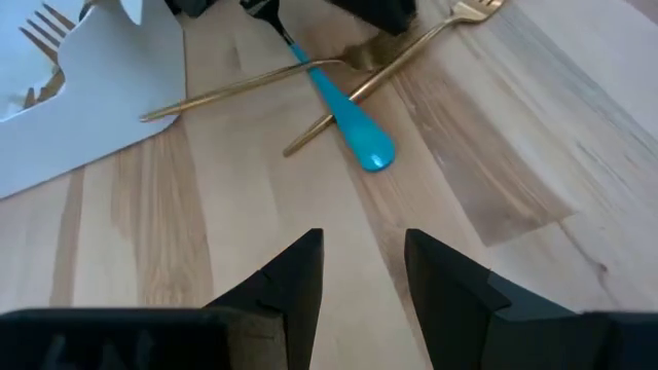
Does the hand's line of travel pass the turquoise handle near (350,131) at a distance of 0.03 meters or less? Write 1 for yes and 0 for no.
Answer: 1
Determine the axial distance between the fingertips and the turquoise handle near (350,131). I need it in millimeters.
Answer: It's 85 millimeters.
